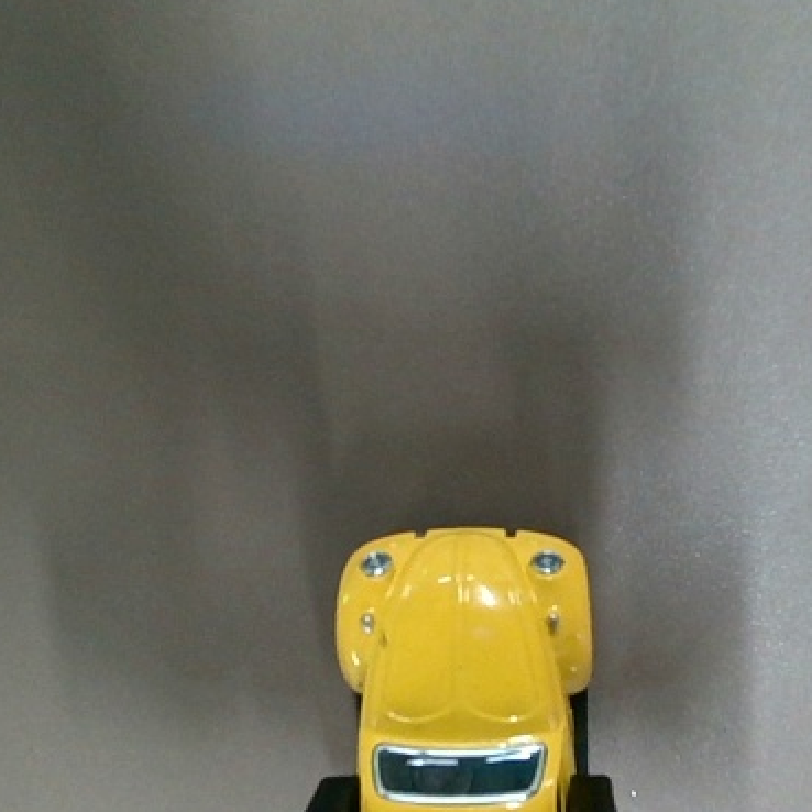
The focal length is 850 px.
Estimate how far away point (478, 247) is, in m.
0.16
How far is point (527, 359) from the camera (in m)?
0.16
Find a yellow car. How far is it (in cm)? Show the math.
Pixel: (456, 793)
Endpoints: (361, 780), (566, 780)
Size in the image = 566 - 361 = 205 px
Actual size ≈ 3.2 cm
Distance = focal length * actual size / size in the image = 850 * 3.2 / 205 = 13.3 cm
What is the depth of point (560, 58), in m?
0.15
